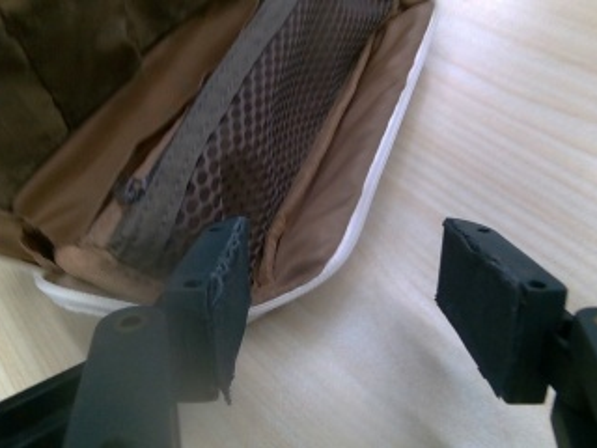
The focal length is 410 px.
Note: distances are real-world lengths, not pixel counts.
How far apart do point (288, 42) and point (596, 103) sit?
0.481 ft

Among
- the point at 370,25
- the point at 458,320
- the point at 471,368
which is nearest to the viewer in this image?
the point at 458,320

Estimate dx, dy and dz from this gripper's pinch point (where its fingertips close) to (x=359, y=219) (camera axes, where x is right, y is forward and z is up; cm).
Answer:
(0.9, 2.5, 0.8)

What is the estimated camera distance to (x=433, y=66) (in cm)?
20.2

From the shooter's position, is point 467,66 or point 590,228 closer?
point 590,228

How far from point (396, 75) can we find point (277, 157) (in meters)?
0.068

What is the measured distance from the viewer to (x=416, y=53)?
0.578 feet

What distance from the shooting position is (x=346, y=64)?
0.168 metres

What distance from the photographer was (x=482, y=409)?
0.119 meters

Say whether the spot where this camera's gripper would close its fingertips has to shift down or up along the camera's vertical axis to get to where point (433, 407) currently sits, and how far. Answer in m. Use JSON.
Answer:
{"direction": "down", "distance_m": 0.049}

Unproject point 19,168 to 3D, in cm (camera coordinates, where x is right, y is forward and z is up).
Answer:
(-10.4, 15.4, 2.1)

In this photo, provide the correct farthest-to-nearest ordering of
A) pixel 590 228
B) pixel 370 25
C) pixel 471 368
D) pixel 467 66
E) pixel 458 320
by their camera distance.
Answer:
pixel 467 66 → pixel 370 25 → pixel 590 228 → pixel 471 368 → pixel 458 320

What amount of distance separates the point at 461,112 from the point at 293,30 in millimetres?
91

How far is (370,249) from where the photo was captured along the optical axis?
0.492 ft

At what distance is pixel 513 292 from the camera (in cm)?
7.0

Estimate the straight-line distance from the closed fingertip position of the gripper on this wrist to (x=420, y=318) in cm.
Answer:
4.5

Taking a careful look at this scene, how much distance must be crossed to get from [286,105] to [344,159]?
0.029m

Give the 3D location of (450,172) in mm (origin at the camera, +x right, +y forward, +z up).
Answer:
(63, 166, 21)

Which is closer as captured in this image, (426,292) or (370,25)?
(426,292)

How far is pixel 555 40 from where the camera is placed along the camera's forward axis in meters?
0.206

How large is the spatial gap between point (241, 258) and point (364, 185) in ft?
0.212

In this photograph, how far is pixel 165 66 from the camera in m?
0.187

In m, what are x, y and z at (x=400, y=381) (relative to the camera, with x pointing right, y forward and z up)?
(0.032, 0.125, -0.049)

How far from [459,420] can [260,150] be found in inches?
4.09

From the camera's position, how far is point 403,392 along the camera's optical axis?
0.404ft

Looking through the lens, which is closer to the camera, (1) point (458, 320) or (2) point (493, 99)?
(1) point (458, 320)

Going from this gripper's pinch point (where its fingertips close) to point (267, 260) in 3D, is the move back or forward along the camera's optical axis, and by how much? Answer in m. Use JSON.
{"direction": "forward", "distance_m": 0.026}
